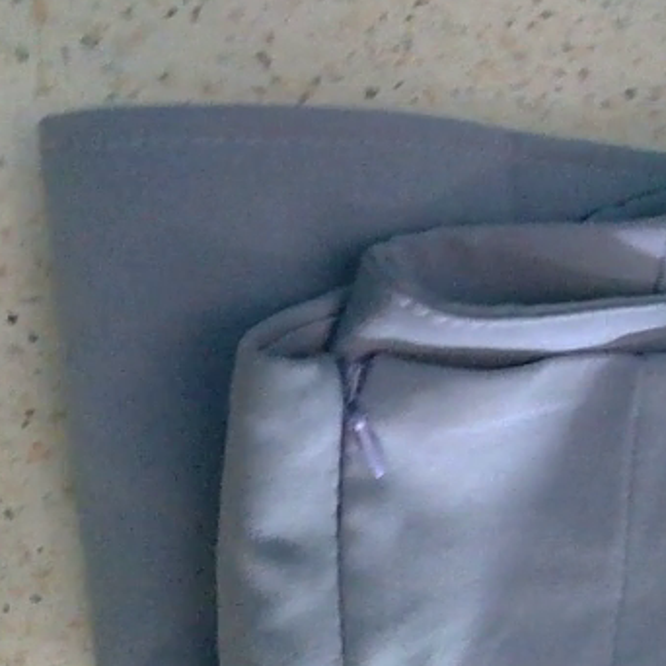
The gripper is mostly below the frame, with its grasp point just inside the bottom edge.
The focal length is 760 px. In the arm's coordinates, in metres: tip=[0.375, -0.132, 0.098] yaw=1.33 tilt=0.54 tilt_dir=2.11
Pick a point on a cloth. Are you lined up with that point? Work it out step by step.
Cloth: at (501, 554)
Spot straight below the gripper: (234, 501)
Gap right in the picture ≈ 0.062 m
Gap up in the picture ≈ -0.019 m
Picture right, in the arm's axes = (cos(yaw), sin(yaw)) = (cos(1.33), sin(1.33)) = (0.238, 0.971)
Picture up, in the arm's axes = (-sin(yaw), cos(yaw)) = (-0.971, 0.238)
Move = gap right · picture right + gap up · picture up = 0.062 · (0.238, 0.971) + (-0.019) · (-0.971, 0.238) = (0.033, 0.056) m
Target = tip + move = (0.375, -0.132) + (0.033, 0.056) = (0.408, -0.076) m
Length of the move = √(0.033² + 0.056²) = 0.065 m
Lined up (within 0.02 m)? 0.065 ≥ 0.02, so no
